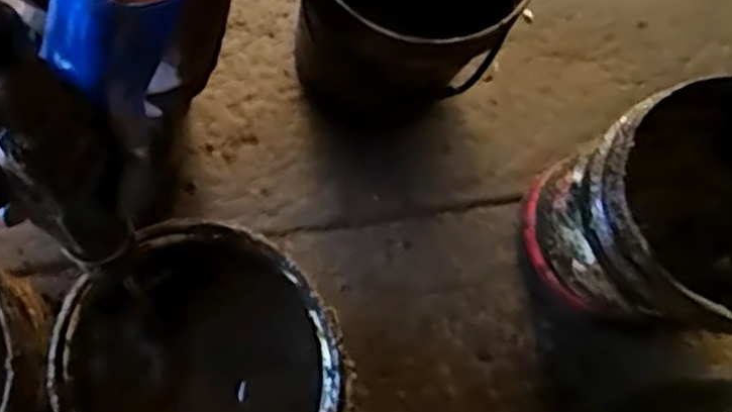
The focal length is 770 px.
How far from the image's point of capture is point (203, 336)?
994mm

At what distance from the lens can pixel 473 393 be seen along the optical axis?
127.6cm

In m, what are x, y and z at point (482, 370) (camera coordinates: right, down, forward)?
(0.170, 0.250, 1.288)

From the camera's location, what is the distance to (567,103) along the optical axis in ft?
4.769

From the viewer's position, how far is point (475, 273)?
1.325 m

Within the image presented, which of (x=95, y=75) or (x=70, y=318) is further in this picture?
(x=70, y=318)

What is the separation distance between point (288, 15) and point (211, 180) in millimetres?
340

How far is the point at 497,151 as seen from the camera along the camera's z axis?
4.562ft

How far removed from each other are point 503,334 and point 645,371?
7.97 inches

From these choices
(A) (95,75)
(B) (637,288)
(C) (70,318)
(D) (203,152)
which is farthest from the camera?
(D) (203,152)

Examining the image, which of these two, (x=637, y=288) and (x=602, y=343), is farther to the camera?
(x=602, y=343)

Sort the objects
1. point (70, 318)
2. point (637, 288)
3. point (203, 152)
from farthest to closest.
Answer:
point (203, 152) → point (637, 288) → point (70, 318)

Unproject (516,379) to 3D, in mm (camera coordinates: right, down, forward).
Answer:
(220, 262, 1290)

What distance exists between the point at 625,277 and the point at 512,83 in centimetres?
51.7

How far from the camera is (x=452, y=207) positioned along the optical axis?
4.437 ft

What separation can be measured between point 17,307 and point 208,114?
526mm

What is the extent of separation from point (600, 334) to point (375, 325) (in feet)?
1.175

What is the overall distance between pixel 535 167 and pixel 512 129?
81 mm

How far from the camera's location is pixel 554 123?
1435mm

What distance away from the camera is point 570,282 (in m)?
1.211

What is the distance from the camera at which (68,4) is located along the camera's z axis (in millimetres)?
498

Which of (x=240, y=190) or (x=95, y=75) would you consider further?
(x=240, y=190)

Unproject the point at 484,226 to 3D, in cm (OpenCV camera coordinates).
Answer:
(18.7, 3.0, 135.1)
